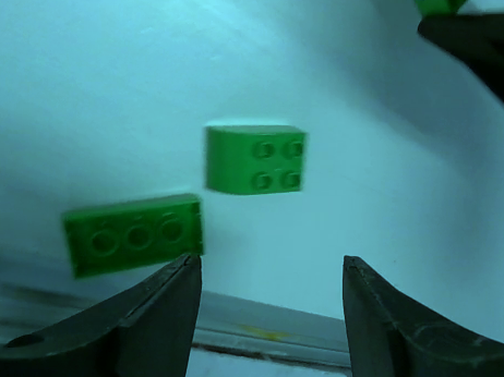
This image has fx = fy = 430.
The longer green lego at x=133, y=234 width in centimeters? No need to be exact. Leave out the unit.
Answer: 3
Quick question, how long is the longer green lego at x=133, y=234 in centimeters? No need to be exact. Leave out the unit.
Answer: 6
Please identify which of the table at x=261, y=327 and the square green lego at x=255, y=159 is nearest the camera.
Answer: square green lego
